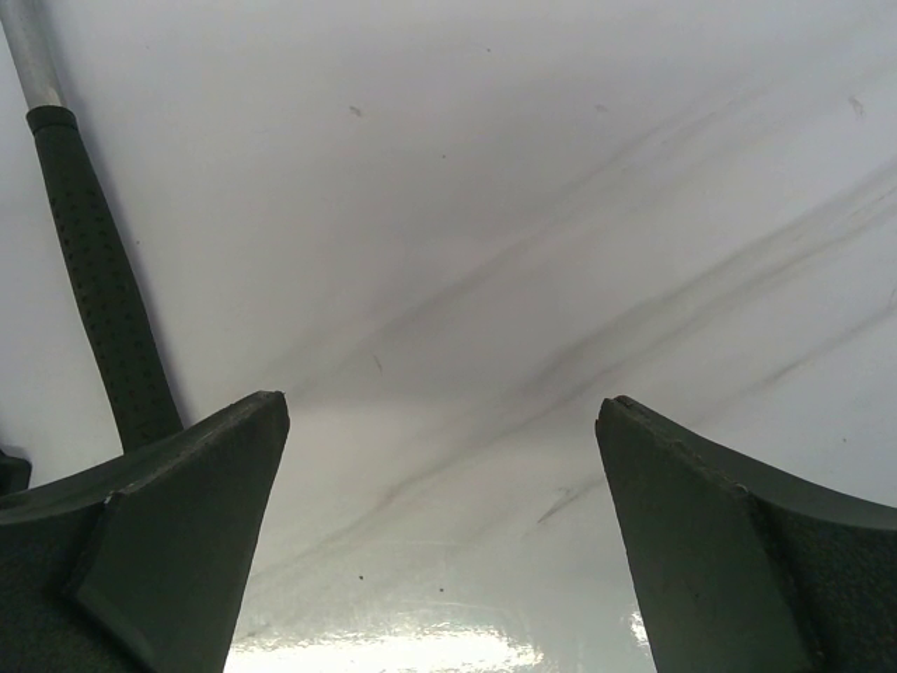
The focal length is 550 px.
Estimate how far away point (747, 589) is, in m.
0.077
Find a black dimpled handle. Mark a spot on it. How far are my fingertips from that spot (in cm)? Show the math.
Where the fingertips would meet: pixel (431, 407), depth ~ 14.9 cm
Black dimpled handle: pixel (107, 293), depth ~ 18.8 cm
Forward = object depth - fingertip depth = 18.8 - 14.9 = 3.9 cm
Right of the fingertips ~ -11.4 cm
Down from the fingertips ~ -3.4 cm
Distance = sqrt(forward**2 + right**2 + down**2) = sqrt(3.9**2 + (-11.4)**2 + (-3.4)**2) = 12.5 cm
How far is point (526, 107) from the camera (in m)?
0.196
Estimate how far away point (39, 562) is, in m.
0.060
